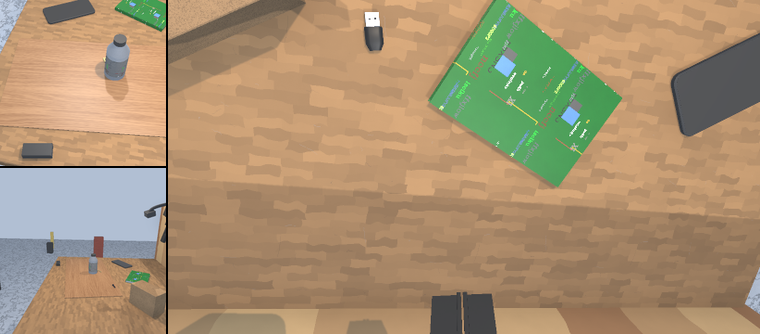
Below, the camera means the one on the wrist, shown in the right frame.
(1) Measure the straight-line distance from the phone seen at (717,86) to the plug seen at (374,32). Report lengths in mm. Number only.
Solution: 380
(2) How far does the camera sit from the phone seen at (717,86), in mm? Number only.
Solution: 443
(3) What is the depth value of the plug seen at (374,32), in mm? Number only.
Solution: 347
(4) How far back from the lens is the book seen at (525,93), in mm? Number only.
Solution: 392
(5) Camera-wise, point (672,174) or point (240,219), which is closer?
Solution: point (240,219)
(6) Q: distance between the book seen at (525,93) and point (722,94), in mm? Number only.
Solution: 240
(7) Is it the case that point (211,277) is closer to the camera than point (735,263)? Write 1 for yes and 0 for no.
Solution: 1
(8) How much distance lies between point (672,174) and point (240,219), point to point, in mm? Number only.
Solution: 482
